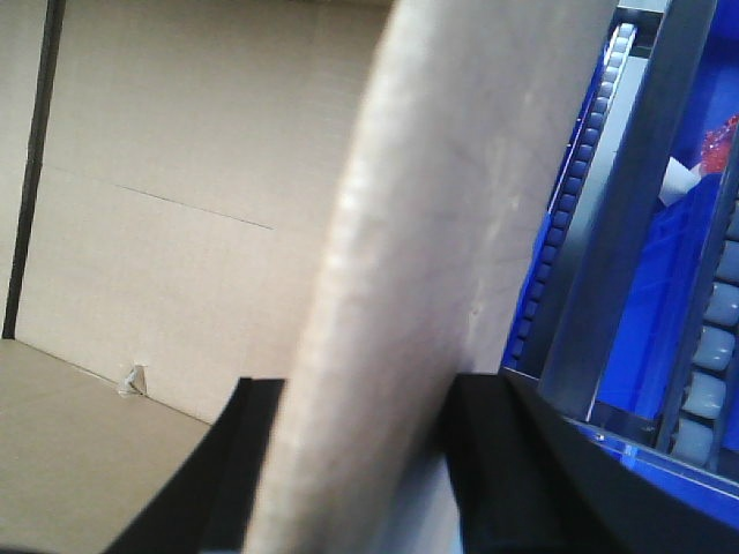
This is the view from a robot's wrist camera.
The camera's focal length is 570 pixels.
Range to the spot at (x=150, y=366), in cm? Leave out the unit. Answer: 37.6
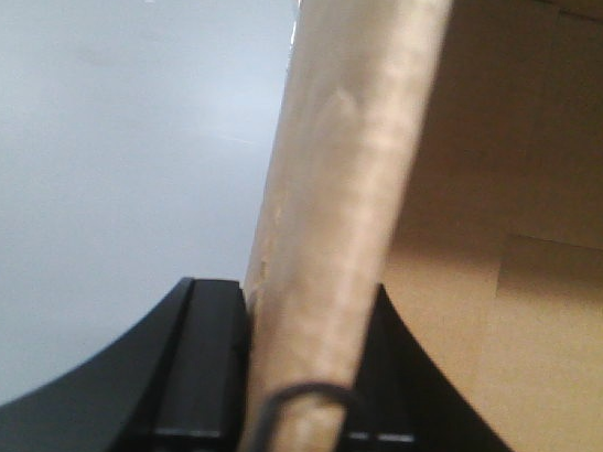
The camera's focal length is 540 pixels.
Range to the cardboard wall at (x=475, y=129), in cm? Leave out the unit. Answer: 32.5
